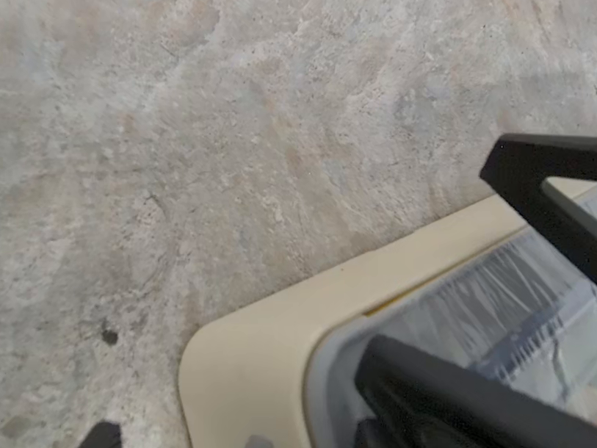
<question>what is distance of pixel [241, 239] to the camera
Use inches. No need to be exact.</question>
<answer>7 in.</answer>
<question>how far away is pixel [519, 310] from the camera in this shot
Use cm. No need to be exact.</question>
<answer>15 cm.</answer>
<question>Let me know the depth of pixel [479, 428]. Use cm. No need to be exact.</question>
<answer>8 cm.</answer>
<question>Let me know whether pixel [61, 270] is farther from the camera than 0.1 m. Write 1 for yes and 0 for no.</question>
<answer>1</answer>
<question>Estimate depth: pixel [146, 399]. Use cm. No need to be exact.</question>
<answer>14 cm.</answer>
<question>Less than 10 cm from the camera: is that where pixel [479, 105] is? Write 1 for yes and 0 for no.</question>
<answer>0</answer>
